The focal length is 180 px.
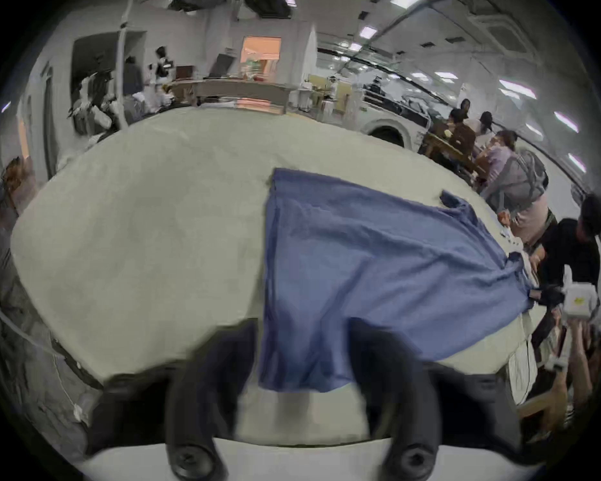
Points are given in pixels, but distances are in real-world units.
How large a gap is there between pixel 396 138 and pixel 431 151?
338mm

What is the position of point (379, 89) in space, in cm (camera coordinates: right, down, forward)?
(103.8, -197.5, 171.2)

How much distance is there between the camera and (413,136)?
1.116 meters

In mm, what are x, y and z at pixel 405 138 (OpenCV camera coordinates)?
(825, -804, 1148)

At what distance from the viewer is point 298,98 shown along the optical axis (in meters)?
4.552

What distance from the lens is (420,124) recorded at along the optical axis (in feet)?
3.390

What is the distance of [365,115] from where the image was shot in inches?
42.53

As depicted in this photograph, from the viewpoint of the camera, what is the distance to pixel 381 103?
3.248 feet

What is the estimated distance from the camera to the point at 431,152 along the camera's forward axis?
1.192m

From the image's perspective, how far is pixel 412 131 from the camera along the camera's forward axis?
3.570 ft

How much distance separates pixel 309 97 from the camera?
14.837 feet

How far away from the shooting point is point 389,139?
3.948 feet

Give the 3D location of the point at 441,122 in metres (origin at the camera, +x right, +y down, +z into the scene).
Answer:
(1.329, -1.101, 1.143)
